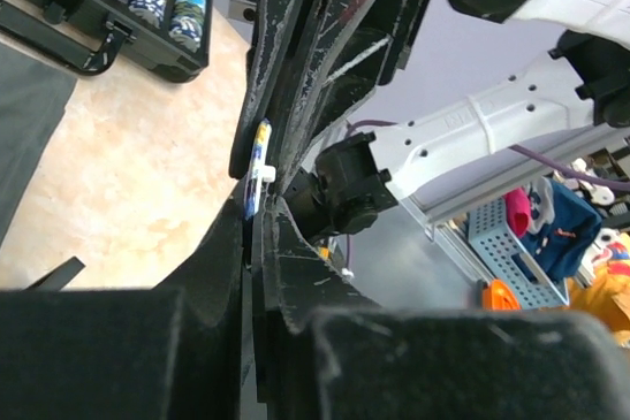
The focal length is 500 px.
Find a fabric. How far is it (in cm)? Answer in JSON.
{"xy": [617, 299], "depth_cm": 137.7}
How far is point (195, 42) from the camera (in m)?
0.56
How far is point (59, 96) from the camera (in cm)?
45.1
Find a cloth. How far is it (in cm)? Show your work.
Position in the image: (567, 221)
Opposite edges: (536, 259), (573, 193)
Size in pixels = sqrt((573 - 536)^2 + (259 - 193)^2) = 76 px
True size ≈ 14.6 cm
Distance = focal length * true size / size in pixels = 500 * 14.6 / 76 = 96.1 cm
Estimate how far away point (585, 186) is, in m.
1.18
